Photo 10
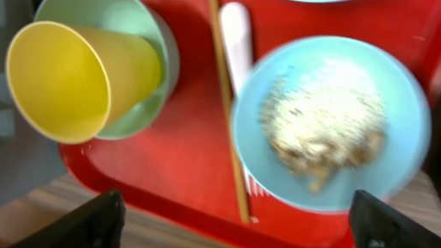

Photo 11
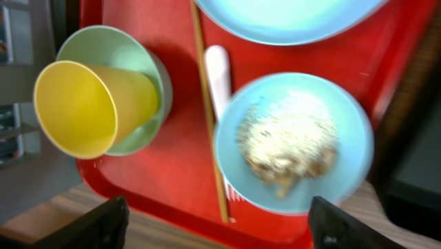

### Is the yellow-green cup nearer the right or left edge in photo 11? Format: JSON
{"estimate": "left"}

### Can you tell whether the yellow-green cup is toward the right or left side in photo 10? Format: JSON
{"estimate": "left"}

